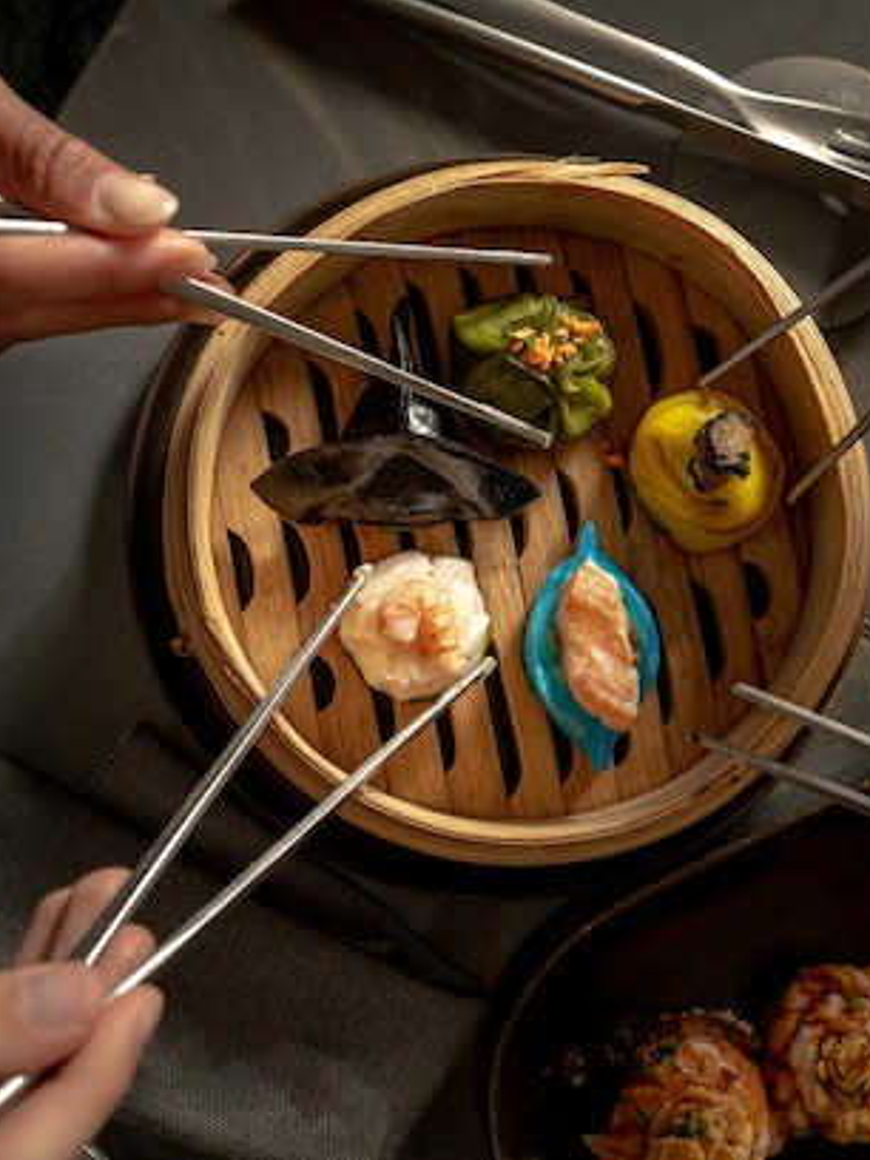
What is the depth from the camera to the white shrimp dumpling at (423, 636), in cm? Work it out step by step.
Opposite edges: (338, 627), (489, 626)
Real span across the line of sight ≈ 4.3 cm
Span in pixels = √((489 − 338)² + (627 − 626)²) = 151 px
Focal length ≈ 1760 px
Distance = focal length × real span ÷ span in pixels = 1760 × 4.3 ÷ 151 = 50.1 cm
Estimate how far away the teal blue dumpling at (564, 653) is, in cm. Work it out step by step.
Opposite edges: (592, 524), (592, 766)
Real span across the line of sight ≈ 7.1 cm
Span in pixels = 766 − 524 = 242 px
Distance = focal length × real span ÷ span in pixels = 1760 × 7.1 ÷ 242 = 51.6 cm
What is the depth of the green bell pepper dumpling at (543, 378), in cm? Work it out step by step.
Opposite edges: (453, 366), (617, 366)
Real span across the line of sight ≈ 4.8 cm
Span in pixels = 617 − 453 = 164 px
Distance = focal length × real span ÷ span in pixels = 1760 × 4.8 ÷ 164 = 51.5 cm
